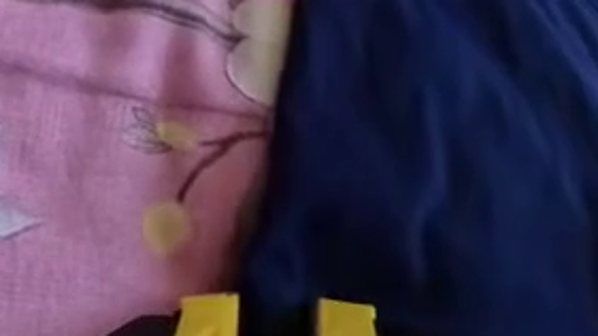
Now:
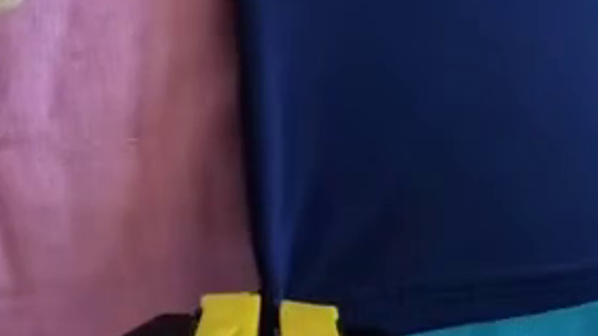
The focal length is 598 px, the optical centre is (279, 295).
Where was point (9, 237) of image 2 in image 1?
out of view
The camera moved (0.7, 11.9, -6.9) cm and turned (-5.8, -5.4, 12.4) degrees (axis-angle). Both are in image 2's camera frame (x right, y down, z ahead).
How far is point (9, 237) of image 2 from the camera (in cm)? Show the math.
In image 1: out of view, so can't triangulate
Depth ~ 17.8 cm
